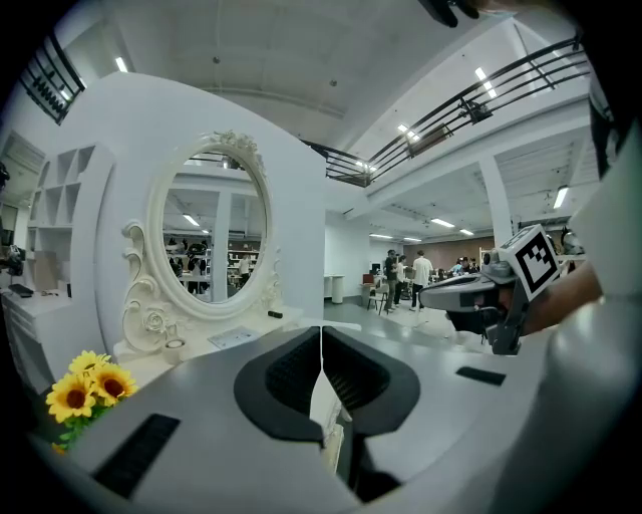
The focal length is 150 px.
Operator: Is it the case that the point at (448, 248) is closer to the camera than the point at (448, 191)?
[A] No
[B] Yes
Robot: [A] No
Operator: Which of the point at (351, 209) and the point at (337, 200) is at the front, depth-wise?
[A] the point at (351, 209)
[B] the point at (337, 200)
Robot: [B] the point at (337, 200)
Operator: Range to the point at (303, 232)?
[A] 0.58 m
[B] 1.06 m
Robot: [B] 1.06 m
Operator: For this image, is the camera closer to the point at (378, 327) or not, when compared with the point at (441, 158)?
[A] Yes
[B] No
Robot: [B] No
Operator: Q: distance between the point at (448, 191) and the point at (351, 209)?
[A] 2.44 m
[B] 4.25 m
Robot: [A] 2.44 m
